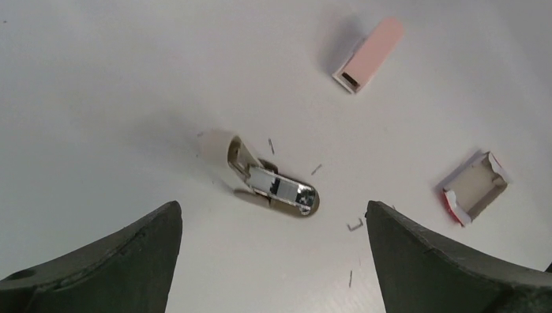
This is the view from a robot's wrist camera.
**In this picture, how far from the camera is the spot at x=276, y=73?**
About 11.2 inches

**Not the pixel distance, the real one: how far is the spot at x=468, y=254 from the spot at x=113, y=98?**
About 9.2 inches

**checking depth order, the spot at x=113, y=98 or the spot at x=508, y=58 nearer the camera?**
The spot at x=113, y=98

